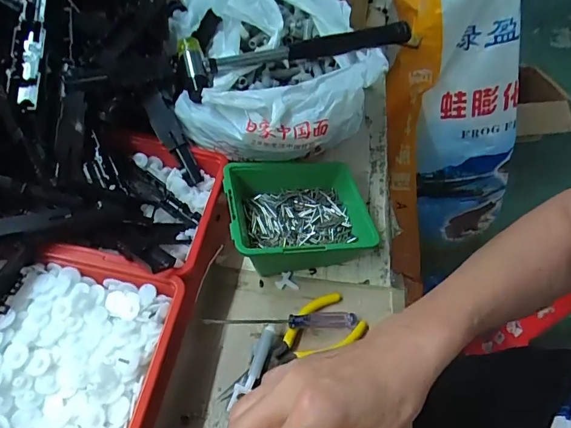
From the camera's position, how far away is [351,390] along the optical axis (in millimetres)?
235

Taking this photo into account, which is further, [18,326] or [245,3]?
[245,3]

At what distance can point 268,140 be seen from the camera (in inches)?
14.98

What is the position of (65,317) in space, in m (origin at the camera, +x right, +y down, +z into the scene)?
(-0.156, 0.074, 0.304)

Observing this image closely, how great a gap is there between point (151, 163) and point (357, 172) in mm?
219

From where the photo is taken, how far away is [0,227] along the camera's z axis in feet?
1.05

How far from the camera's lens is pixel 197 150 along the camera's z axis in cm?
42.4

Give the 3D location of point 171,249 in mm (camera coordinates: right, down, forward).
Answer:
(-99, 31, 373)

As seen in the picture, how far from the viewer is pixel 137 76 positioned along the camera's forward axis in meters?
0.40

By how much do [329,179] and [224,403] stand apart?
0.751ft

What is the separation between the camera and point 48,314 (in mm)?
304

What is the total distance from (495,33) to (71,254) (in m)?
0.75

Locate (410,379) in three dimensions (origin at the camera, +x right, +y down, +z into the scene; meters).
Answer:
(0.073, 0.097, 0.252)

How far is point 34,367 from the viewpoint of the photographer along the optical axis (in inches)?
11.17

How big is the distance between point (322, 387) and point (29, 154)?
271 mm

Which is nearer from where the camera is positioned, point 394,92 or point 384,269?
point 384,269

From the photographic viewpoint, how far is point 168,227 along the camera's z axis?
385 mm

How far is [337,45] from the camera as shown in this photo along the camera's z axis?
0.45 m

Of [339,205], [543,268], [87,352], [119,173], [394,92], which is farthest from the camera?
[394,92]

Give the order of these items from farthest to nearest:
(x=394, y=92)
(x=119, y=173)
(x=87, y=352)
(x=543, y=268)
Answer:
(x=394, y=92), (x=119, y=173), (x=543, y=268), (x=87, y=352)

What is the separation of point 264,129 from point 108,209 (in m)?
0.15

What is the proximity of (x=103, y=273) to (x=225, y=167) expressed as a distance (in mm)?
142
